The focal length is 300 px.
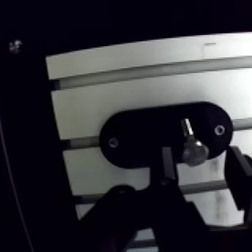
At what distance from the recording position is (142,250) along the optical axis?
0.263 meters

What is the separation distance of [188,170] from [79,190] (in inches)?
3.69

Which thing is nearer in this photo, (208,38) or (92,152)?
(208,38)

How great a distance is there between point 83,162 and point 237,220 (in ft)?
0.475

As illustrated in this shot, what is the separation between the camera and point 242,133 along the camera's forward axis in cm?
23.4

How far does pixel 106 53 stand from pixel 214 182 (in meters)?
0.141

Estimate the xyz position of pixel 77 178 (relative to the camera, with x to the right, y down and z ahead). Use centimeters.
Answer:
(-4.2, 4.4, 25.3)

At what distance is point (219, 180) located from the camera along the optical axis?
9.57 inches

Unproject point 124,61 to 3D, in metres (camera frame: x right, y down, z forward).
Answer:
(-0.001, -0.049, 0.232)

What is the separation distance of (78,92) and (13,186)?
4.21 inches

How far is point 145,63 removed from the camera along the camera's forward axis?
0.757 ft

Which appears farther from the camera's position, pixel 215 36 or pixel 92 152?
pixel 92 152

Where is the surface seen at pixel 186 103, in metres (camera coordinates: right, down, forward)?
(0.047, -0.018, 0.233)

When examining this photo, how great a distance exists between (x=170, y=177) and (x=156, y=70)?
11.6 cm

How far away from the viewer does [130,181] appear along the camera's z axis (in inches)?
9.81

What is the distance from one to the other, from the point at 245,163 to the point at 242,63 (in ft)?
0.359

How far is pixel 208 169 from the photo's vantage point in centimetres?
24.2

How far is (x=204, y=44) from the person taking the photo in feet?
0.735

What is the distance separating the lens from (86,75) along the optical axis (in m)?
0.242

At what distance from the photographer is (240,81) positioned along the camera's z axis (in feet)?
0.744

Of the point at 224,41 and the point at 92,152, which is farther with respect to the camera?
the point at 92,152
